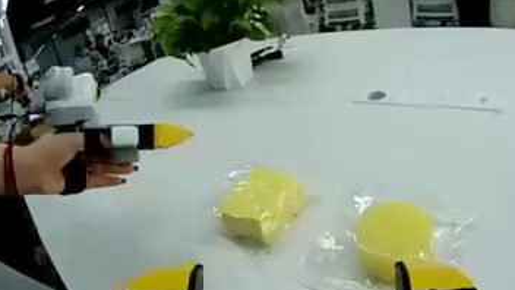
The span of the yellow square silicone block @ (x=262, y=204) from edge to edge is 9 cm.
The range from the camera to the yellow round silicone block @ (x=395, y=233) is 26 cm.
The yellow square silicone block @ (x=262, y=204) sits 34 cm from the camera.
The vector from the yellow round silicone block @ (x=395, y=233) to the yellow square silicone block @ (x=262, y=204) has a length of 15 cm.
